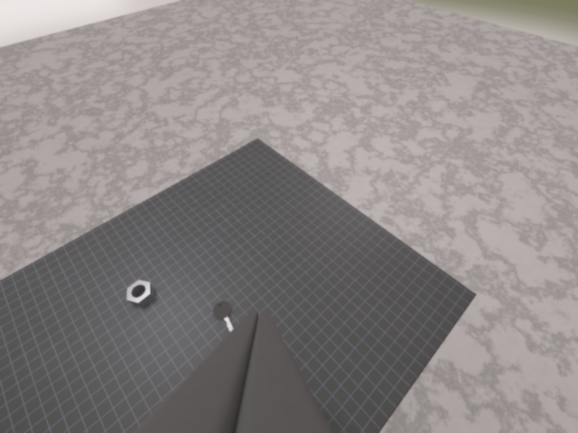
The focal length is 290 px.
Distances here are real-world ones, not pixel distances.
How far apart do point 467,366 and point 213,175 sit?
4.261 ft

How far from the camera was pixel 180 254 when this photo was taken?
1.565 feet

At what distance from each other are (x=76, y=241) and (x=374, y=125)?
7.063ft

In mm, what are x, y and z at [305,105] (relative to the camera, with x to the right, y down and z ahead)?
(141, -938, 2415)

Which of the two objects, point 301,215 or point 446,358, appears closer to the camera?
point 301,215

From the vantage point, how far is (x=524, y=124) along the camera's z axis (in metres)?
2.226

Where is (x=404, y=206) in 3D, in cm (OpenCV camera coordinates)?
(69.5, -6.3, 173.4)

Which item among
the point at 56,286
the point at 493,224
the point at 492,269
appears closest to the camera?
the point at 56,286

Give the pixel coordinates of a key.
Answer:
(223,312)

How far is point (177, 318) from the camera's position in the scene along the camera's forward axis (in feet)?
1.353

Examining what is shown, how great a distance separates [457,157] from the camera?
2000mm

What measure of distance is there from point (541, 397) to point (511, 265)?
1.969ft

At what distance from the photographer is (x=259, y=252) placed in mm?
479

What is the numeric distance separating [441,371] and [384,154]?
4.470 feet

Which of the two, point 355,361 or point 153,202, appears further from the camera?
point 153,202

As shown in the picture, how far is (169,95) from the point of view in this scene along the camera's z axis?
2525 millimetres

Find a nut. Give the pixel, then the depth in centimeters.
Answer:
(136,290), 43.2 centimeters

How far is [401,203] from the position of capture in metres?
1.747

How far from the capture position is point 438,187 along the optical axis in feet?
5.996
